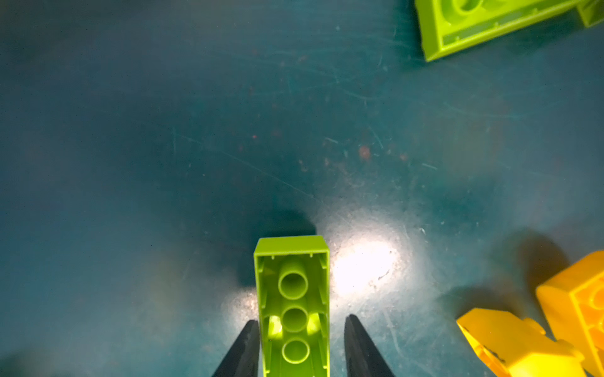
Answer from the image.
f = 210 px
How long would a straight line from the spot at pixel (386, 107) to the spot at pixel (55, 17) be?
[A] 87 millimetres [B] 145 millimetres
B
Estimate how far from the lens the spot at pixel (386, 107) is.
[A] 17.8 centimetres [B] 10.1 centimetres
B
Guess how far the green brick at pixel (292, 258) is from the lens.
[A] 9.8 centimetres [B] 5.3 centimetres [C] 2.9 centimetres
A
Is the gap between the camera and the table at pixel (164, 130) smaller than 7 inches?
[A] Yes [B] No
A
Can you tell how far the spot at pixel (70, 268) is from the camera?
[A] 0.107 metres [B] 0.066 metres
A
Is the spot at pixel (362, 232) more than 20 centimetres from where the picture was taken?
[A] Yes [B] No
B
